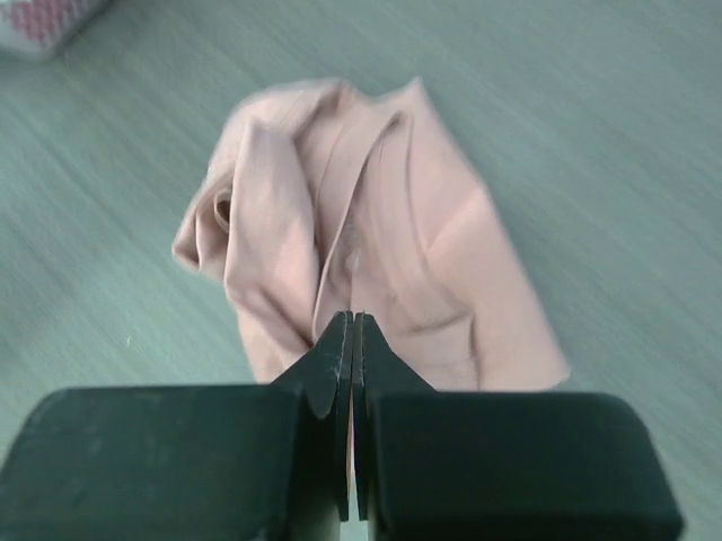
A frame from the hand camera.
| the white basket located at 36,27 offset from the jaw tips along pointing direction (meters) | 0.271 |
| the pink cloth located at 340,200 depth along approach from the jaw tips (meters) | 0.125 |
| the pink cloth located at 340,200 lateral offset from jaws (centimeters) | 1.2 to the left |
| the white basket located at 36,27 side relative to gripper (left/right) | left |
